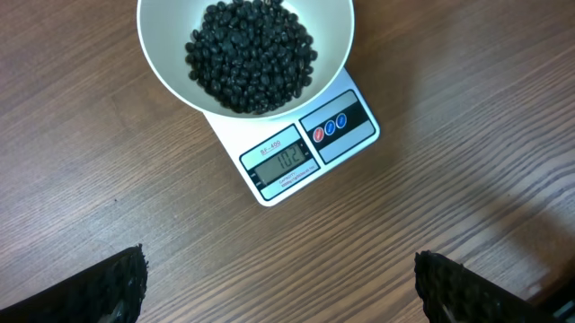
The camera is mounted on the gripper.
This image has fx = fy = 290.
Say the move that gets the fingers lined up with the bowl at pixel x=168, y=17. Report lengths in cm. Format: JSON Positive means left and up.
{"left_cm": 10.4, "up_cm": 7.5}
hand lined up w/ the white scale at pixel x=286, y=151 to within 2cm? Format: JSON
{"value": false}
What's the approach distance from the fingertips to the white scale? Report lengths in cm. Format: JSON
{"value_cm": 20.7}
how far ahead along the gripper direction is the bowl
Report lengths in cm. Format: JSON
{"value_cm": 21.1}
